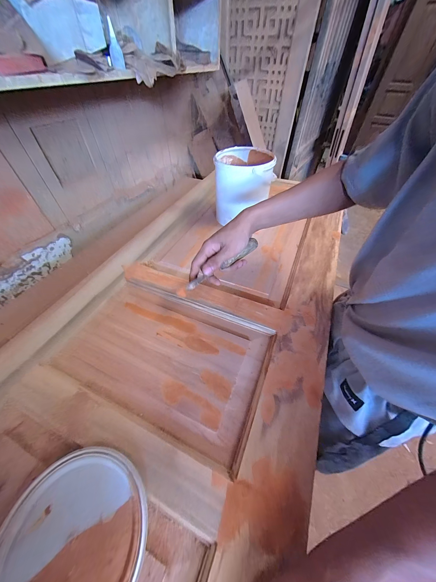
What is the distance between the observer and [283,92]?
1.183m

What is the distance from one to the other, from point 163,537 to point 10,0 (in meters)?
1.018

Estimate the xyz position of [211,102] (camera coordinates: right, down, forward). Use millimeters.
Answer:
(-41, -1163, 1234)

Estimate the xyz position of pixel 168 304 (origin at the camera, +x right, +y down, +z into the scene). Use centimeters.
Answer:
(-11.9, 3.2, 47.8)

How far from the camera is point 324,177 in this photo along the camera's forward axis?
0.346 meters

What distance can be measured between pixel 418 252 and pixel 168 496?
0.415 metres

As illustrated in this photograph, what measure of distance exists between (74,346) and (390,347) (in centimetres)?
54.6

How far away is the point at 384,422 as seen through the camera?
328 mm

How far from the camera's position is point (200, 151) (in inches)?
53.33

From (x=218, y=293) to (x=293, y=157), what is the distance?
153.9 centimetres

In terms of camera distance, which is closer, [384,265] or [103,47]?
[384,265]

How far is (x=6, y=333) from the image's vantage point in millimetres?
503

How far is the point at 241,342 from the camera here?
41.3 cm

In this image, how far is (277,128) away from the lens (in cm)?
128.2

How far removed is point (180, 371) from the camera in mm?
377

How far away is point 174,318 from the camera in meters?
0.452

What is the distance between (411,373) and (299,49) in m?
1.640

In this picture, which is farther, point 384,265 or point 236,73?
point 236,73

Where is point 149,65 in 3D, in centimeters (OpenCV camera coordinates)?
(-23.1, -75.6, 67.0)

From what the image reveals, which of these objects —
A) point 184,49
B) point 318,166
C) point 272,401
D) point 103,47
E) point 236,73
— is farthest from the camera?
point 318,166

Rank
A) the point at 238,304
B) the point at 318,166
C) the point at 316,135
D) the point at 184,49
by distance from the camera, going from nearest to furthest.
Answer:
the point at 238,304 → the point at 184,49 → the point at 316,135 → the point at 318,166

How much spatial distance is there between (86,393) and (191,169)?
1.519 m

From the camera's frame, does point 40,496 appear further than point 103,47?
No
